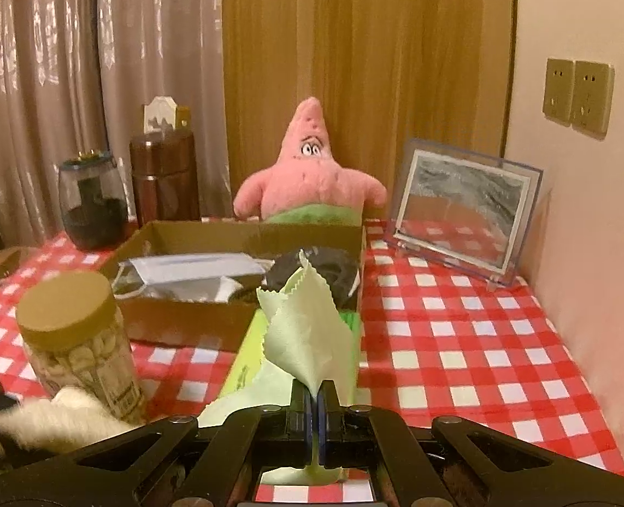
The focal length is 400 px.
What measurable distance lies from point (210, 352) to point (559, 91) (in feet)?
1.835

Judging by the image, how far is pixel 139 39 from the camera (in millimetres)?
1389

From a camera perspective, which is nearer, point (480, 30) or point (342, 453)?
point (342, 453)

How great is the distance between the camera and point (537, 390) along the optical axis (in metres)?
0.364

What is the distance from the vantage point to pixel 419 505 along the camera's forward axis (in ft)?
0.168

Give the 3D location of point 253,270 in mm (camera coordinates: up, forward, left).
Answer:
(-22, 527, 76)

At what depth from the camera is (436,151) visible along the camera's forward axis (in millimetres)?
585

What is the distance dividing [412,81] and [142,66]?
126.0cm

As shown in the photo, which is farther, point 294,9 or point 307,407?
point 294,9

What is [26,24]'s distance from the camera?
1.305 m

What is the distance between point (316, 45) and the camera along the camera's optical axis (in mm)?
624

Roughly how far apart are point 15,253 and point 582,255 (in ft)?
7.703

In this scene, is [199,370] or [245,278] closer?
[199,370]

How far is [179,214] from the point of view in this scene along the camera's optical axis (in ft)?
2.081

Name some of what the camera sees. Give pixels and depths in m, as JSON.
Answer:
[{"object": "open cardboard box", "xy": [182, 318], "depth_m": 0.417}, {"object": "tan lid", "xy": [66, 308], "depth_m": 0.283}]

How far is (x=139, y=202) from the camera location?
0.621 metres

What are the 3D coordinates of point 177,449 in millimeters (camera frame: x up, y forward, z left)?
(-38, 70, 27)

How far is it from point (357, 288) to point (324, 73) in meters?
0.411
